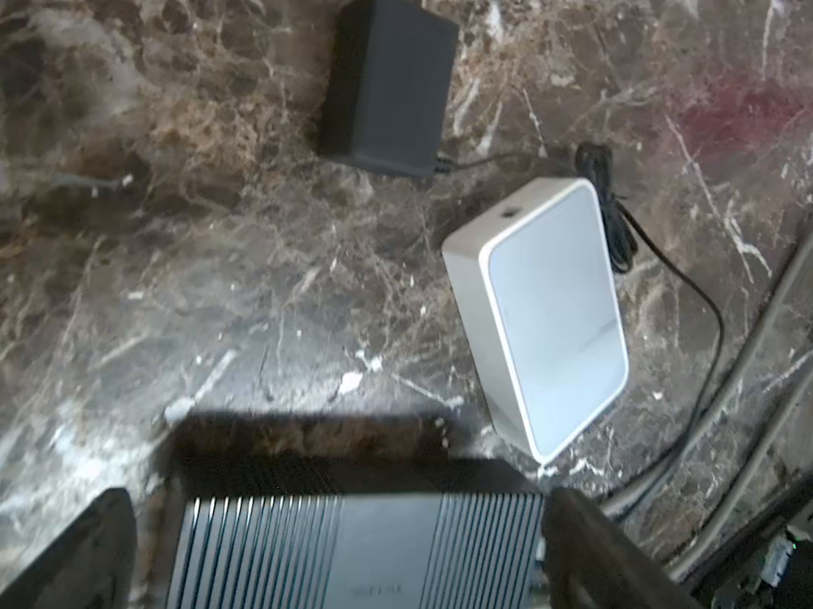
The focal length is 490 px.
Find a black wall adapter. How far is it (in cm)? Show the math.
Location: (384, 86)
Endpoints: (329, 72), (447, 95)
Size in pixels = sqrt((447 - 329)^2 + (95 - 72)^2) = 120 px
Real size: about 4.0 cm
Depth = focal length * real size / size in pixels = 490 * 4.0 / 120 = 16.3 cm
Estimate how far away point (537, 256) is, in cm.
19.9
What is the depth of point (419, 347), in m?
0.204
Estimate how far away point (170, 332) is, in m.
0.155
